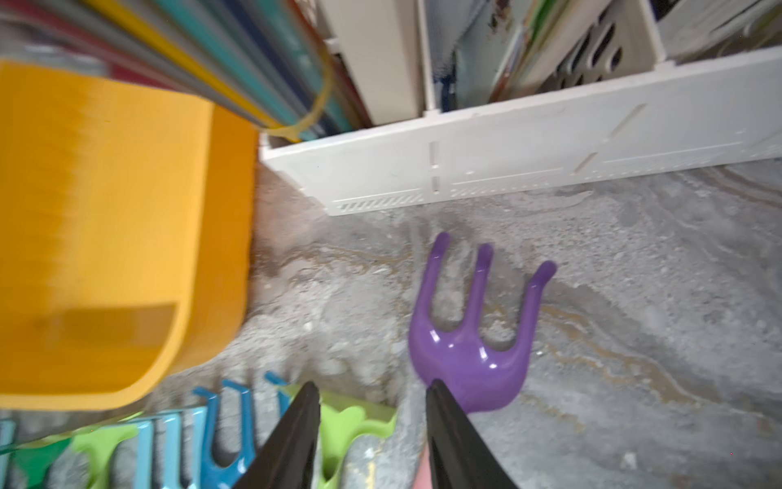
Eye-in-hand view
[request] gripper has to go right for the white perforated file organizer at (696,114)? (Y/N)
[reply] Y.
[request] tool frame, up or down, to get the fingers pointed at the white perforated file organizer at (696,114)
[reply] up
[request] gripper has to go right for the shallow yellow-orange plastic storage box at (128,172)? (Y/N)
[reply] N.
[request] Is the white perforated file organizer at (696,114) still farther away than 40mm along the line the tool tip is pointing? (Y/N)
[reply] Y.
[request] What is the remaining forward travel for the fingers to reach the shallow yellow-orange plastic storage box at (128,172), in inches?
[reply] 8.4
